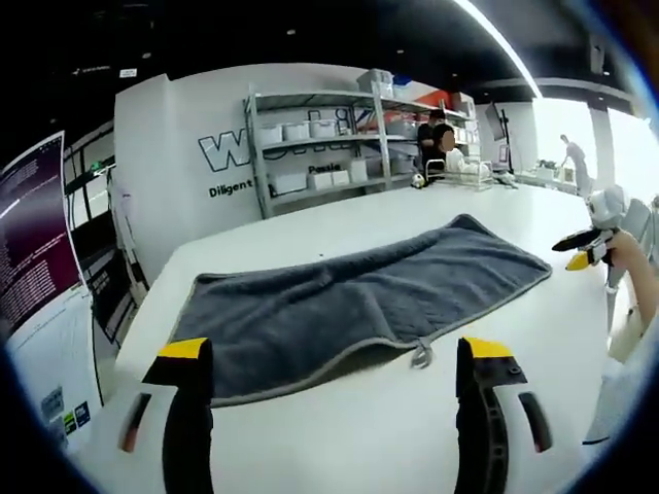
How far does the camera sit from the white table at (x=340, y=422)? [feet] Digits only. 0.5
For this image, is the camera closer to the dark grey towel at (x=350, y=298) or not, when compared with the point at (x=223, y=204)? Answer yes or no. Yes.
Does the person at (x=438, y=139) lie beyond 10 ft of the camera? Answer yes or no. No.
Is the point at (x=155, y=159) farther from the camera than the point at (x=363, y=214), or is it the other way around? point at (x=155, y=159)
